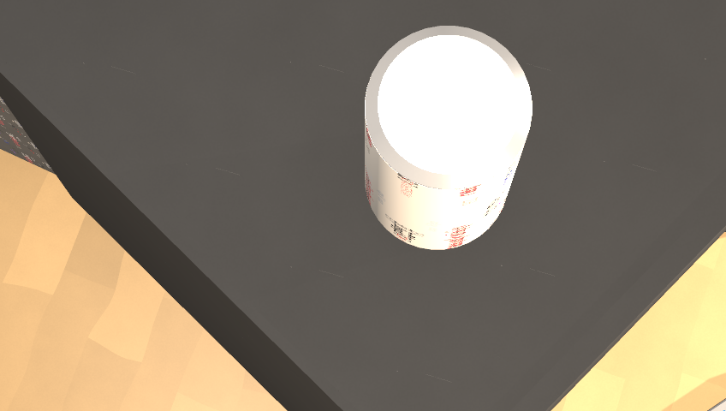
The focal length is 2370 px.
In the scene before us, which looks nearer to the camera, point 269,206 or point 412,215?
point 412,215

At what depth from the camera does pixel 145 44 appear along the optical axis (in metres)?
0.887

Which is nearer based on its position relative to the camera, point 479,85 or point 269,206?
point 479,85

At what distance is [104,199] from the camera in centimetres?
102.5

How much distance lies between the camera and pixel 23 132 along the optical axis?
3.830ft

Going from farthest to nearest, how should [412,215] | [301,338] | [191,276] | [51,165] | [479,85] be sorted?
[51,165], [191,276], [301,338], [412,215], [479,85]

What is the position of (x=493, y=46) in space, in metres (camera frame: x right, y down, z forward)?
(0.041, -0.050, 0.751)

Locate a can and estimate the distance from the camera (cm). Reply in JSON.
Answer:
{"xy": [443, 135], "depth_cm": 74.5}

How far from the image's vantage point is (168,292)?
4.133ft

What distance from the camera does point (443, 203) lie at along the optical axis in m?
0.771

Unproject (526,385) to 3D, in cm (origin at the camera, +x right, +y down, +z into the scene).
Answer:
(6.0, 6.6, 86.6)

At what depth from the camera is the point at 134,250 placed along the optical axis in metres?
1.178

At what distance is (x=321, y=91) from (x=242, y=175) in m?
0.043

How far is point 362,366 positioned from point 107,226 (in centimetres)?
36.9

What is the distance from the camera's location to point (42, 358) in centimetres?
126.0

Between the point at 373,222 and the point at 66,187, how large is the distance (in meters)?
0.392

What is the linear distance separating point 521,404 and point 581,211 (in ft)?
0.247

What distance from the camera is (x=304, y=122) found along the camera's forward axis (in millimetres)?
882
